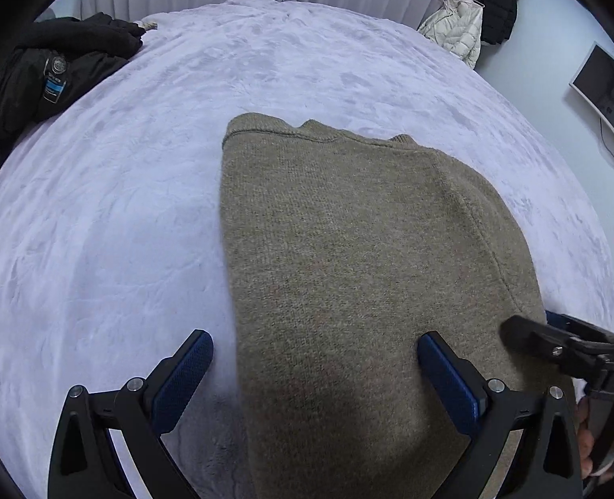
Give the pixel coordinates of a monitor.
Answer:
(604, 96)

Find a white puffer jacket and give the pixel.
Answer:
[456,32]

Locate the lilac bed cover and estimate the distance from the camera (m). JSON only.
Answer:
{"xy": [112, 236], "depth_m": 0.127}

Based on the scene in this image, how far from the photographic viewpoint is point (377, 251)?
0.121 metres

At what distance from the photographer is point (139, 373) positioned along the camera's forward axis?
9.4 centimetres

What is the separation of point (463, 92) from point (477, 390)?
526 mm

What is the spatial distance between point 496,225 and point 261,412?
0.594 ft

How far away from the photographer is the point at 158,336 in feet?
0.350

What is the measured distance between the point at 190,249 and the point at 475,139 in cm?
34.2

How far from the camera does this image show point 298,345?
8.9cm

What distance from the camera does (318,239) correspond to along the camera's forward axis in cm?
11.7

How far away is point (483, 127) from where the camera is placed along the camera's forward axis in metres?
0.268

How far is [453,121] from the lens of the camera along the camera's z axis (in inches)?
9.97

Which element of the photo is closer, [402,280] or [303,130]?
[402,280]

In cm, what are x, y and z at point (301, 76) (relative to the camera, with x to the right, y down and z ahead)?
(-0.9, -21.3, 24.9)

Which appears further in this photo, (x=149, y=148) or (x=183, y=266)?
(x=149, y=148)

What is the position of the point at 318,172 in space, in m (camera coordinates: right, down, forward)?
(0.007, -0.046, 0.144)

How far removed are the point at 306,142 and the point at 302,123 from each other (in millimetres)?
57

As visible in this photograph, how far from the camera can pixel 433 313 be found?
0.107 metres

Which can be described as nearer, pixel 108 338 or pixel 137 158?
pixel 108 338

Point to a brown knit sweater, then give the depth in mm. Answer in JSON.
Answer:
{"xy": [352, 260], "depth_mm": 115}
